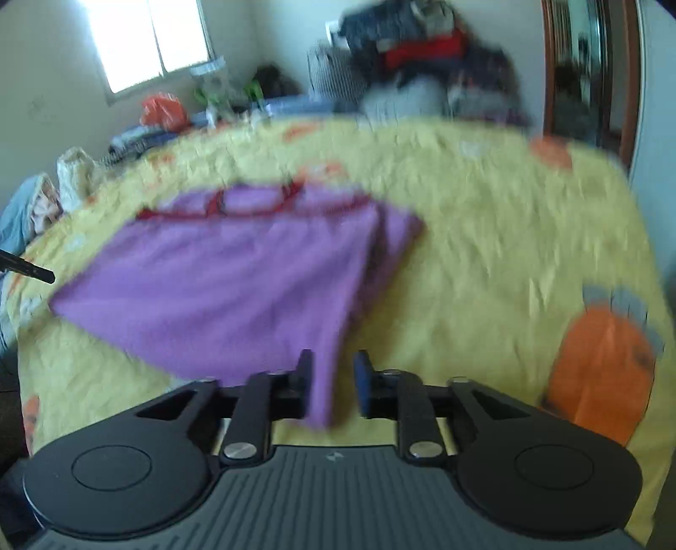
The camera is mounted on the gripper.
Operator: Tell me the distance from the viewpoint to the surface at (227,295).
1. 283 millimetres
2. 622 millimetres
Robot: 1.
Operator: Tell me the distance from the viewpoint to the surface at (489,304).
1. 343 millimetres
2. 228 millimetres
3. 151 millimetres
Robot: 2.
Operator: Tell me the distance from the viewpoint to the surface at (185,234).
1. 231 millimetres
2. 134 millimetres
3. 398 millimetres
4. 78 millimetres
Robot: 3.
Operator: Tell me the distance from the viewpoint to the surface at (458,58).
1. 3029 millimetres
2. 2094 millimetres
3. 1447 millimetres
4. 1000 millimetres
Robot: 3.
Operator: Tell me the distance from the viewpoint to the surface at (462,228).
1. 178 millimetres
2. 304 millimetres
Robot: 2.
